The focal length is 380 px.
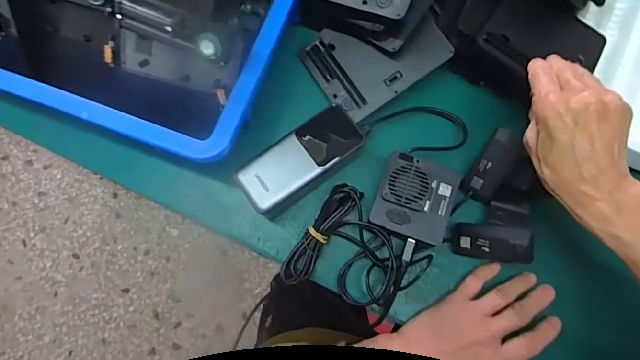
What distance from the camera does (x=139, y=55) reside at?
1.170ft

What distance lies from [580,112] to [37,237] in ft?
4.697

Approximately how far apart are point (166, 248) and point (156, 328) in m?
0.233

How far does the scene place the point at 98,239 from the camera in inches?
46.94

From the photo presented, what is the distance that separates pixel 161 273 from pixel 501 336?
105.1cm

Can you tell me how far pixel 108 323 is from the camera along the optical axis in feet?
3.726

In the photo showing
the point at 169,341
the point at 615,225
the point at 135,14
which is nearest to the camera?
the point at 615,225

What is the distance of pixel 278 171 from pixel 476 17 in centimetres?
26.1

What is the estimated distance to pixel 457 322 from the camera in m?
0.358

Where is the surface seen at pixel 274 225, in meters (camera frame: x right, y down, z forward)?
(-0.049, 0.049, 0.410)

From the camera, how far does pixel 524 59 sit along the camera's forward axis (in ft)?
1.155

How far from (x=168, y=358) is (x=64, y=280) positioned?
40.8cm

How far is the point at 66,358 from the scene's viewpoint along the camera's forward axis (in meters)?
1.123

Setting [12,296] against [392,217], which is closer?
[392,217]

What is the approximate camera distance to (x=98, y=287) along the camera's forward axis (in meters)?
1.160

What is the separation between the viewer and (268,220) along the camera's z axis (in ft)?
1.346

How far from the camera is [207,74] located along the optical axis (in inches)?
13.91

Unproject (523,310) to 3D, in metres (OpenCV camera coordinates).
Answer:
(0.195, 0.125, 0.367)

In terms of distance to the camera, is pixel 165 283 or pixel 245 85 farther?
pixel 165 283

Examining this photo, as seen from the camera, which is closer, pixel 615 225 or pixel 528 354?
pixel 615 225

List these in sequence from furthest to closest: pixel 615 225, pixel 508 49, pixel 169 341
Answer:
pixel 169 341, pixel 508 49, pixel 615 225

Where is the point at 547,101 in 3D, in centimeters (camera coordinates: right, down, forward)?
(17.5, -6.0, 29.3)

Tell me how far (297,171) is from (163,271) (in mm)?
960
